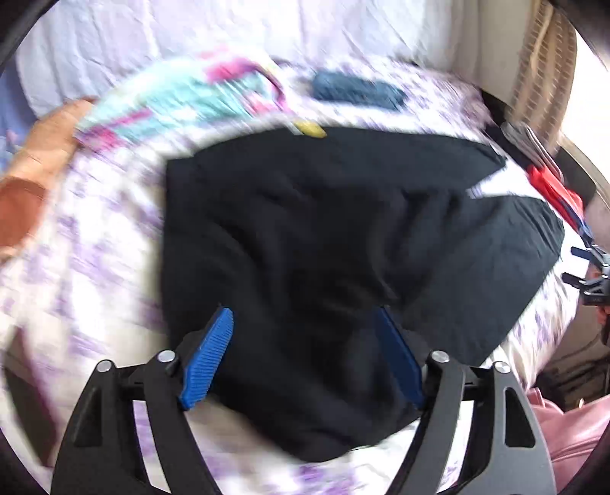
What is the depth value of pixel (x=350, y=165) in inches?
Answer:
10.9 inches
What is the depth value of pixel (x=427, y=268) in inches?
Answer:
7.6 inches
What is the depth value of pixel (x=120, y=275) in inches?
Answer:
6.5 inches
